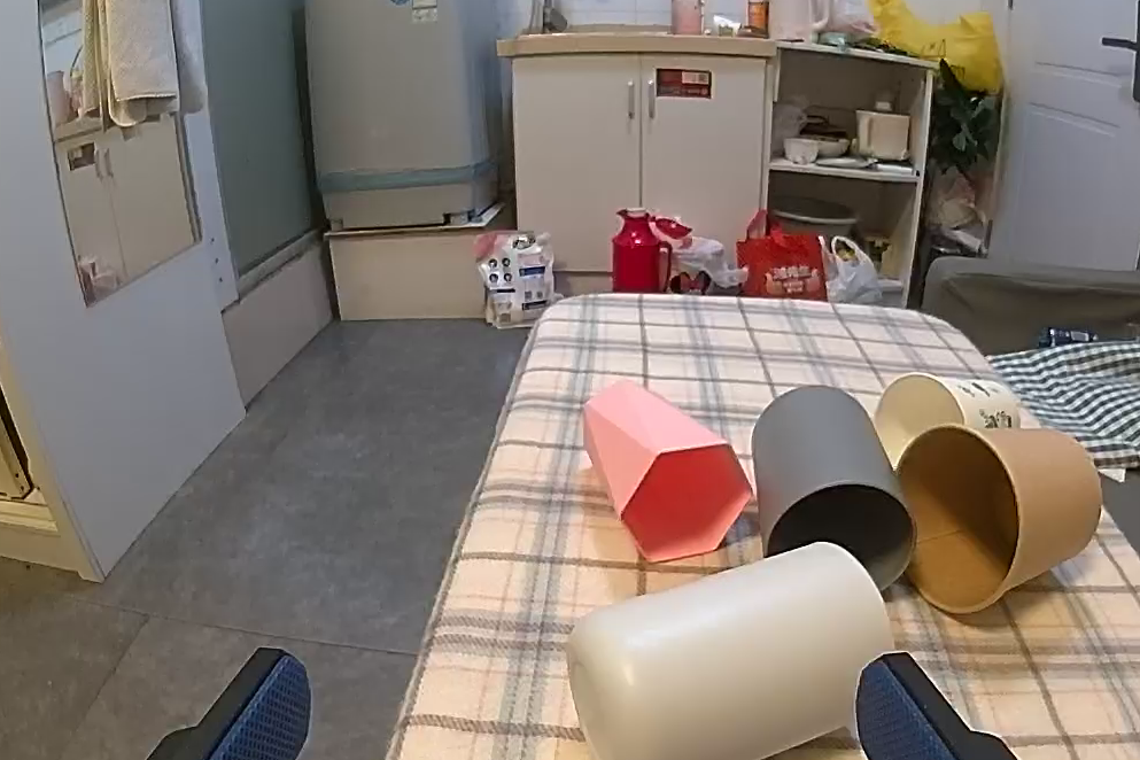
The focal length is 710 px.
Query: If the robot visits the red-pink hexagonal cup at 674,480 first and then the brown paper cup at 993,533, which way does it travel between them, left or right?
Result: Right.
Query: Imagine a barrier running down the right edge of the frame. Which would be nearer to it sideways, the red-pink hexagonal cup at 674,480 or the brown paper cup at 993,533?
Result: The brown paper cup.
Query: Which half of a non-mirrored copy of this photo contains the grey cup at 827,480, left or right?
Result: Right.
